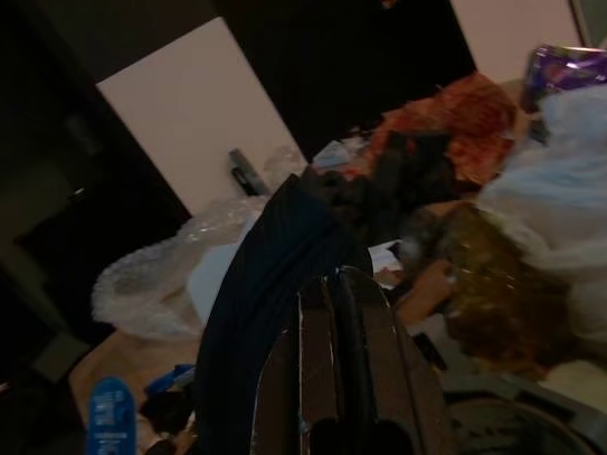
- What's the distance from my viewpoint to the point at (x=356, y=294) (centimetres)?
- 8.9 cm
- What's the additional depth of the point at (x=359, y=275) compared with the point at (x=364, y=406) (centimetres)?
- 3.1 cm
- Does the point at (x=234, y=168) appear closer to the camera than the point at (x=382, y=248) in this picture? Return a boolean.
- False
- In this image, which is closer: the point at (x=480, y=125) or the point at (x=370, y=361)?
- The point at (x=370, y=361)
